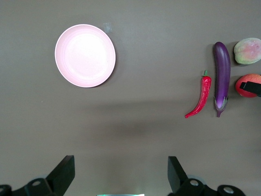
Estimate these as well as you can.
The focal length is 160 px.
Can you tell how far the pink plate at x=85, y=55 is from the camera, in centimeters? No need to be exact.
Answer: 52 cm from the camera.
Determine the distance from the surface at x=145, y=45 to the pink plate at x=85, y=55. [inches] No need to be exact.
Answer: Roughly 8 in.
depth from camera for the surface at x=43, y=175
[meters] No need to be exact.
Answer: The surface at x=43, y=175 sits about 0.64 m away.
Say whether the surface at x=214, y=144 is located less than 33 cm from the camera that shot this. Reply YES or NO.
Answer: NO
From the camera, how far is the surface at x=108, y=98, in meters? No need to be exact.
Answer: The surface at x=108, y=98 sits about 0.56 m away.
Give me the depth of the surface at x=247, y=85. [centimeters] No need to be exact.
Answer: Around 46 cm.
